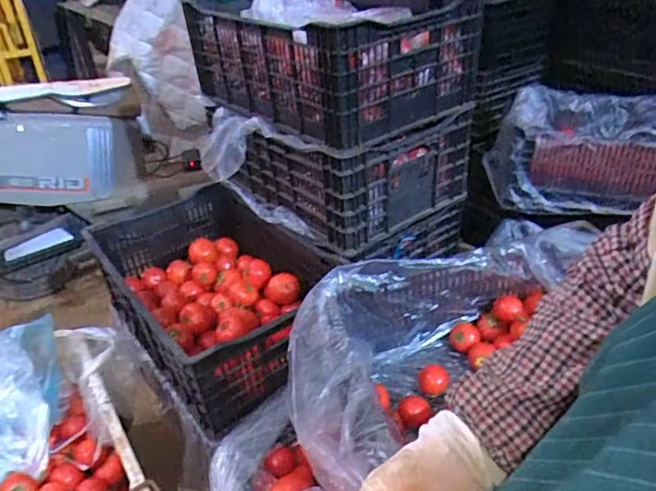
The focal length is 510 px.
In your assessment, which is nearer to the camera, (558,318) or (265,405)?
(558,318)

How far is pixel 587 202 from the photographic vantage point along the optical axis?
1.44 metres

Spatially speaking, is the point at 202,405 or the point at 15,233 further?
the point at 15,233

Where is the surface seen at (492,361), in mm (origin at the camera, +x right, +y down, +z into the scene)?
(132, 92, 407)

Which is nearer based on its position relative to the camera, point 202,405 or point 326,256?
point 202,405

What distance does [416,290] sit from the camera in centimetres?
107.6

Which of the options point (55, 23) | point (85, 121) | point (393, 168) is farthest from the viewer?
point (55, 23)

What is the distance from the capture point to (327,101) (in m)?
0.93

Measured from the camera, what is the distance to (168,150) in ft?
6.75

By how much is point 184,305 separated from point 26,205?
2.869 ft

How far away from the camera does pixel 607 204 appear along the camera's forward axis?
142.8 centimetres

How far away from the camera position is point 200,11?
0.98 metres

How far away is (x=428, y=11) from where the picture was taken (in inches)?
36.24

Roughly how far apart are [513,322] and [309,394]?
514 mm

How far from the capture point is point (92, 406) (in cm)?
111.3

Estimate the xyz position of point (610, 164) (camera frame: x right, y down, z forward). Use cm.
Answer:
(78.4, -22.4, 143.2)

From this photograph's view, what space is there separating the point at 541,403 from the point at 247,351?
0.69 metres

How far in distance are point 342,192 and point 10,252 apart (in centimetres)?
136.6

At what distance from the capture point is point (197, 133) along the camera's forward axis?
2.06 m

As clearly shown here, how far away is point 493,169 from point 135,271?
3.840 ft

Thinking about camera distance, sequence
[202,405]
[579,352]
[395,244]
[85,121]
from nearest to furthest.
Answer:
[579,352]
[202,405]
[395,244]
[85,121]

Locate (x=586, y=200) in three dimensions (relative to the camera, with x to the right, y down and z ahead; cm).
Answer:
(72.4, -12.7, 144.4)

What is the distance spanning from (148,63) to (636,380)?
1.76 metres
